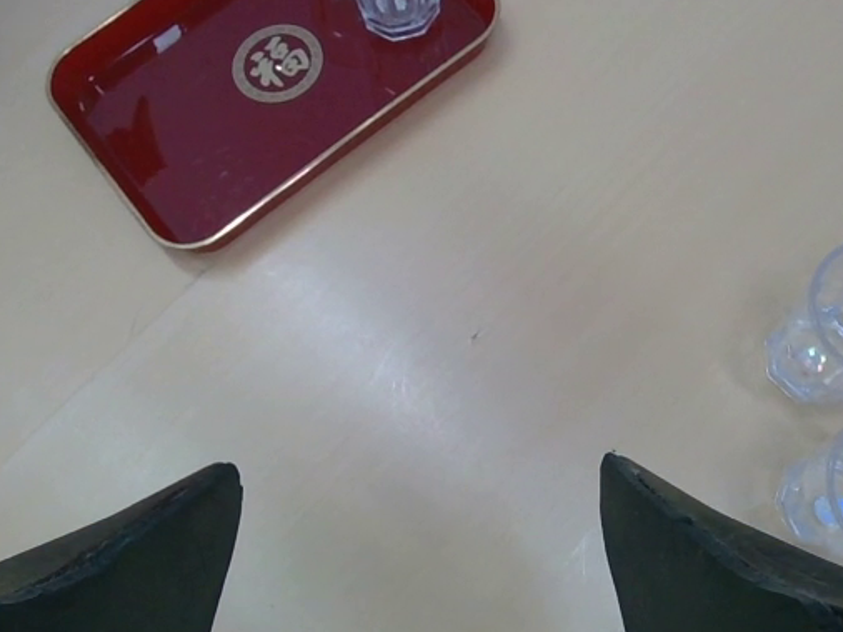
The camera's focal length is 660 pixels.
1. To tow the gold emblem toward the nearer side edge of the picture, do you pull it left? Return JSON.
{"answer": "yes"}
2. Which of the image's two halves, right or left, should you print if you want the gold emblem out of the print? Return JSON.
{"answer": "right"}
